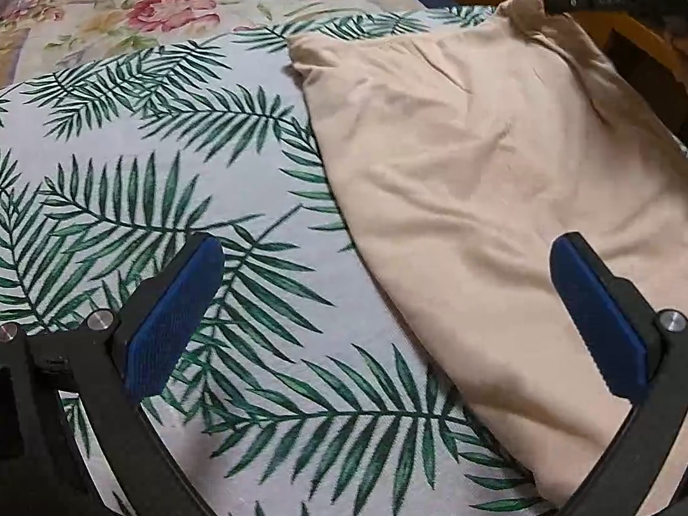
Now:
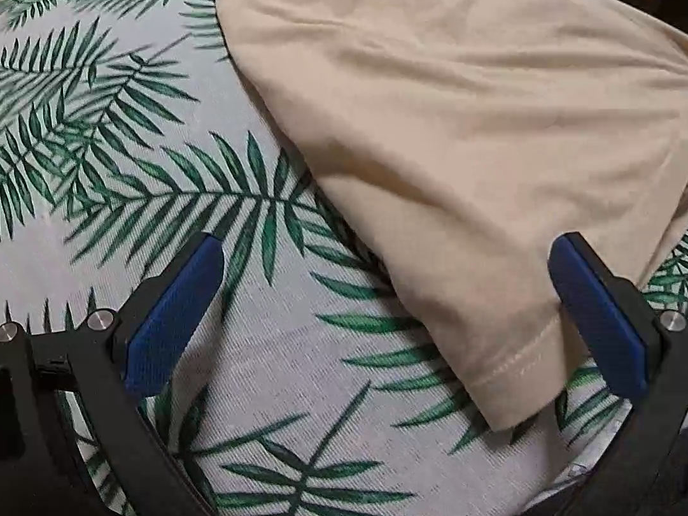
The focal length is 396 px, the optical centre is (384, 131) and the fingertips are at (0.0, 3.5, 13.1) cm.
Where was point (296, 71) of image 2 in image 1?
[438, 283]
